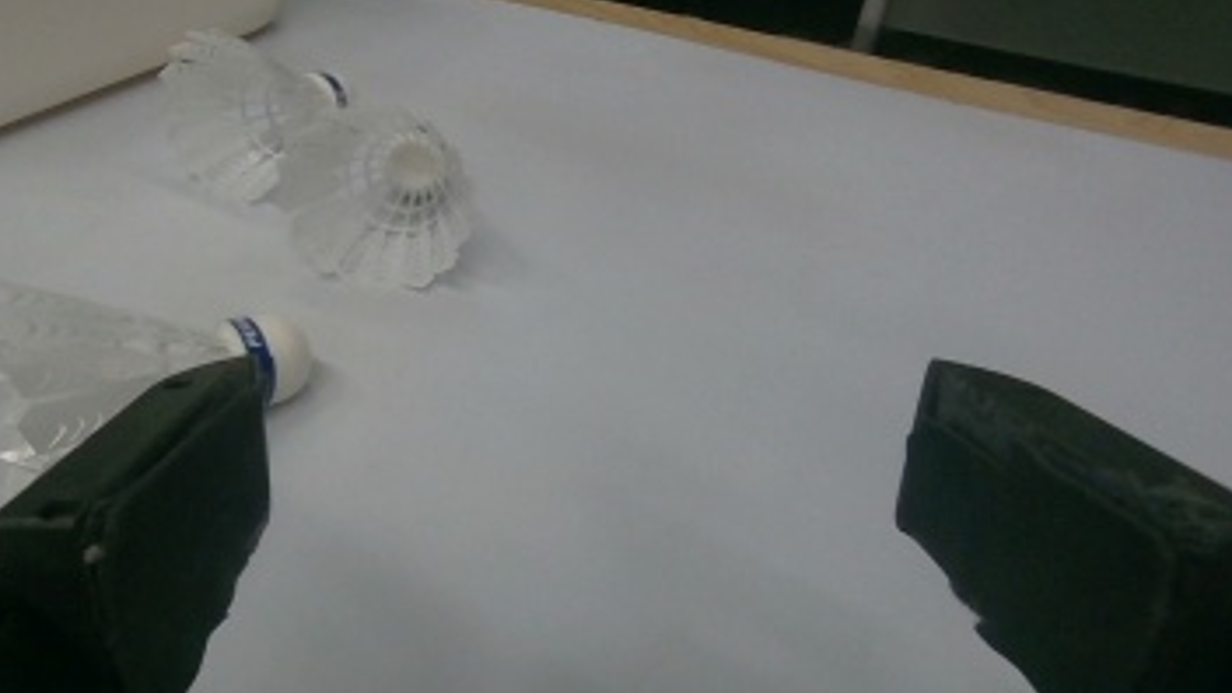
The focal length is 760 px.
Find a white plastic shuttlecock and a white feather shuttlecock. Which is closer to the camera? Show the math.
White plastic shuttlecock: at (243, 99), depth ≈ 30.8 cm
White feather shuttlecock: at (369, 169), depth ≈ 24.3 cm
Depths: 24.3 < 30.8
Closer: white feather shuttlecock
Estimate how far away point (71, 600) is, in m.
0.061
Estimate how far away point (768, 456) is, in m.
0.212
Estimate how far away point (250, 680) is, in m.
0.164
